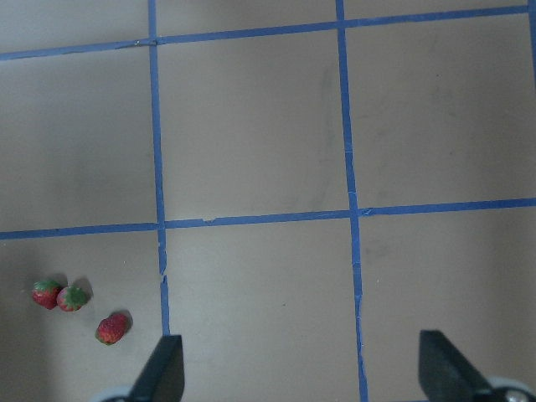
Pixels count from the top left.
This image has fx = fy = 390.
Input: the small red strawberry located at (45, 291) less than 200 mm from the end effector fingertips
Output: no
